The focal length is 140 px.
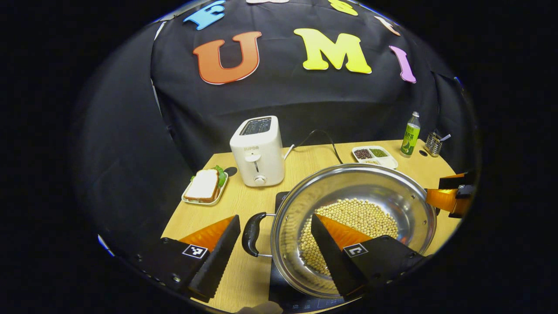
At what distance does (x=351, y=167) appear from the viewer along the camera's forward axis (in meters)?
0.216

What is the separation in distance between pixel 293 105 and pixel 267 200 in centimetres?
40.8

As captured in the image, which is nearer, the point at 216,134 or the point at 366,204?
the point at 366,204

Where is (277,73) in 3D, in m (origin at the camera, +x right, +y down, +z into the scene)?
(-0.004, -0.372, 0.437)

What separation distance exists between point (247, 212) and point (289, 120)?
1.372 ft

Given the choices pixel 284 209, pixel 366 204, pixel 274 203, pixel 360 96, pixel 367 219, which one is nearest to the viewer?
pixel 284 209

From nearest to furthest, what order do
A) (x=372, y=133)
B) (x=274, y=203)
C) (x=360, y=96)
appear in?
(x=274, y=203) < (x=360, y=96) < (x=372, y=133)

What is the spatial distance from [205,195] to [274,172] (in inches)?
7.58

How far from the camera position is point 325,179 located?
214mm

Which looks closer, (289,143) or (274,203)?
(274,203)

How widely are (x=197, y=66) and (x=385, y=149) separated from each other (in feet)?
2.817

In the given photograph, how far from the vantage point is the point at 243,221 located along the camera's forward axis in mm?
278

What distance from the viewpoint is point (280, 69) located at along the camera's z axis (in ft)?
1.401

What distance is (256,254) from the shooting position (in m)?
0.117

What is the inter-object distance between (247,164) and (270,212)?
0.446ft

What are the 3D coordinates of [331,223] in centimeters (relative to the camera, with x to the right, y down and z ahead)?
(5.3, 7.1, 11.8)

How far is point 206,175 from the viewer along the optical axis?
0.366m

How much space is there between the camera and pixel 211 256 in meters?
0.062

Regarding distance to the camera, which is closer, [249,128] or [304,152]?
[249,128]

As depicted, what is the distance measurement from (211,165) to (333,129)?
1.766 feet

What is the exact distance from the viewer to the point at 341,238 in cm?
8.7

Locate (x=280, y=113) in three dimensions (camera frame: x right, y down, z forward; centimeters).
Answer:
(0.7, -20.8, 52.8)

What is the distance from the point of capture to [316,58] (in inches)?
15.57
